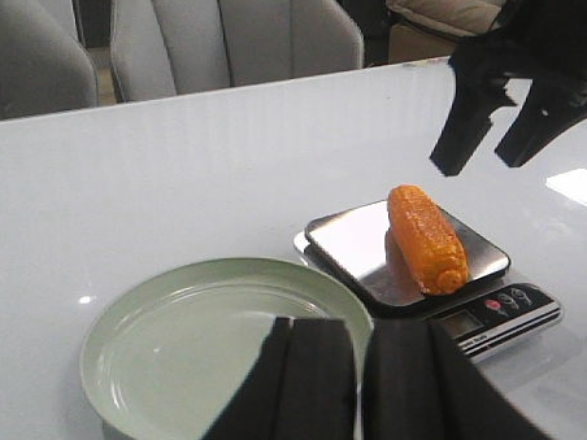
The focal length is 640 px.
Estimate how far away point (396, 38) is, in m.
2.087
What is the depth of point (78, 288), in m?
0.528
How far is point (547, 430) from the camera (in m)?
0.427
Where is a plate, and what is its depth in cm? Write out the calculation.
Position in the image: (169, 353)
Endpoints: (90, 401), (341, 285)
Span in the image = sqrt((341 - 90)**2 + (401 - 285)**2) = 277 px
Real span ~ 19.3 cm
Depth = focal length * real span / span in the image = 640 * 19.3 / 277 = 44.6 cm
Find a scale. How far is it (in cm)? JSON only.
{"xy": [495, 310], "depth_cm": 49.7}
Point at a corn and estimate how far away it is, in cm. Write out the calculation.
Position in the image: (431, 248)
Endpoints: (401, 251), (451, 226)
Span in the image = sqrt((451 - 401)**2 + (251 - 226)**2) = 56 px
Real span ~ 4.4 cm
Depth = focal length * real span / span in the image = 640 * 4.4 / 56 = 50.3 cm
